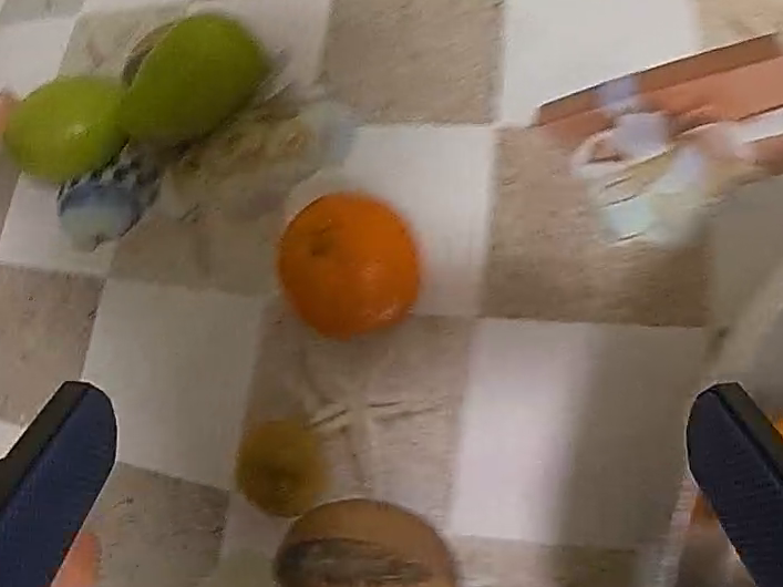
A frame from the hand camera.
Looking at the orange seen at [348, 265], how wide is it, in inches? About 1.5 inches.
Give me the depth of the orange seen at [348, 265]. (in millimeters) It's about 169 millimeters away.
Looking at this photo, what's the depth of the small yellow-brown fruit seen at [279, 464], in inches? 6.7 inches or so.
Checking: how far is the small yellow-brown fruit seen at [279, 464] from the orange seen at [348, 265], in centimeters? ~5.8 centimeters
